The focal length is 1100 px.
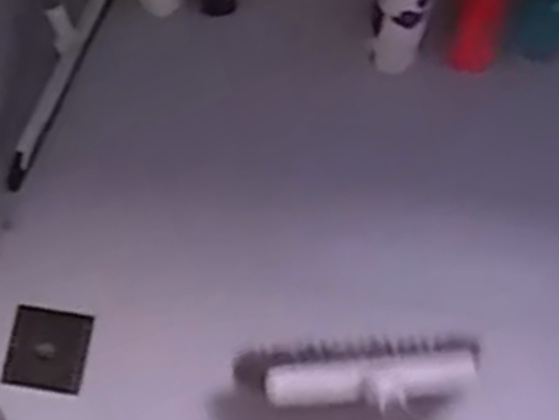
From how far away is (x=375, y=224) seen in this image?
5.203 feet

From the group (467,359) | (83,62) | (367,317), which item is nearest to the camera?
(467,359)

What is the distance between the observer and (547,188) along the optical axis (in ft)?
5.086

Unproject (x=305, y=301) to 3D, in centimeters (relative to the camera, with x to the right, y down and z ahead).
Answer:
(3.7, 13.0, 157.3)

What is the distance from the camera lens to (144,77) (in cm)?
149.7

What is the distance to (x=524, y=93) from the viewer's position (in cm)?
152.4

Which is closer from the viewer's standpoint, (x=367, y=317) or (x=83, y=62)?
(x=83, y=62)

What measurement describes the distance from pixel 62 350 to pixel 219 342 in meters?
0.238

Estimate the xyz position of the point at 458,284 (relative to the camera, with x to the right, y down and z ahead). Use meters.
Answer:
(0.254, 0.106, 1.600)

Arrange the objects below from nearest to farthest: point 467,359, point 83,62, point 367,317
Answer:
point 467,359
point 83,62
point 367,317

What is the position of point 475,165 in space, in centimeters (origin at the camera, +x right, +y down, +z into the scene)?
(27.5, -6.3, 156.7)

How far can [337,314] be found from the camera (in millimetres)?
1582

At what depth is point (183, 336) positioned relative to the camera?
148.3cm

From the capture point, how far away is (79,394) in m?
1.375

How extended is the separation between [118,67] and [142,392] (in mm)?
434

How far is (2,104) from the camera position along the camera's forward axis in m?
1.382

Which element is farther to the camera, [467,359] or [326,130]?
[326,130]

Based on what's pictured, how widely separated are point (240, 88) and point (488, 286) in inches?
17.69

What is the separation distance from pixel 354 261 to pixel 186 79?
0.355m

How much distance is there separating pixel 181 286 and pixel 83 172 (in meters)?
0.208

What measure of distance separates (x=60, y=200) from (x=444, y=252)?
21.67 inches

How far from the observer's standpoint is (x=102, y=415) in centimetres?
138.8
